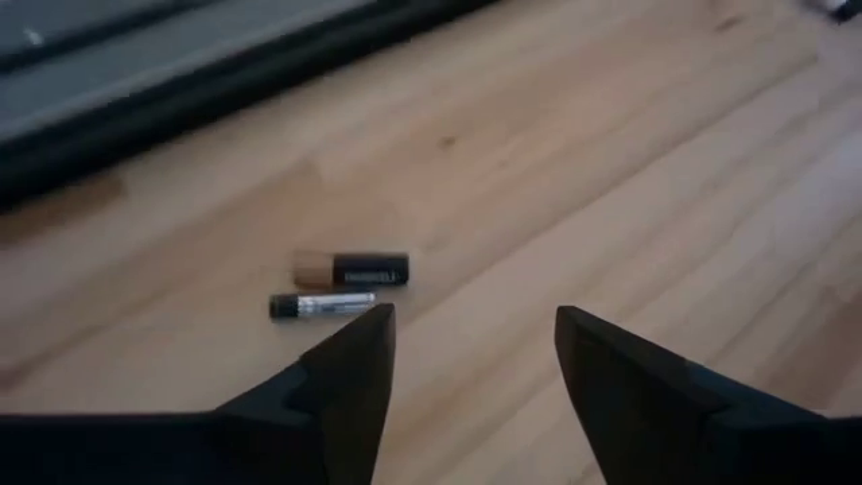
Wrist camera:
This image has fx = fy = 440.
How wide is the copper-and-black Duracell AA battery near (325,270) where the fingers would close on it (centimeters)? Digits only.
Answer:
1.4
How long is the copper-and-black Duracell AA battery near (325,270) in actual size (centimeters)? Digits only.
Answer:
4.8
How much distance separates the camera from the copper-and-black Duracell AA battery near (325,270) (centimeters)? Digits only.
Answer:
18.6
